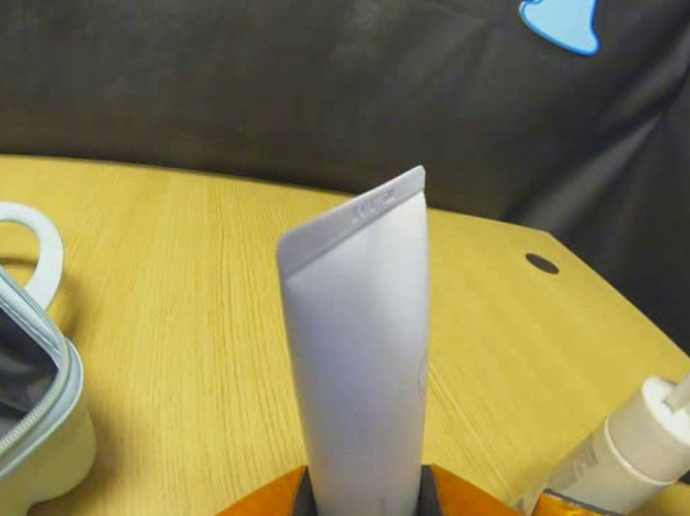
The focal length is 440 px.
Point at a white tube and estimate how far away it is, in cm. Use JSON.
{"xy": [355, 272], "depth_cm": 7.8}
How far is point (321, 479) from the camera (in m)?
0.107
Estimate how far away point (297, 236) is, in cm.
7.8
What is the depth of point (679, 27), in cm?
53.2
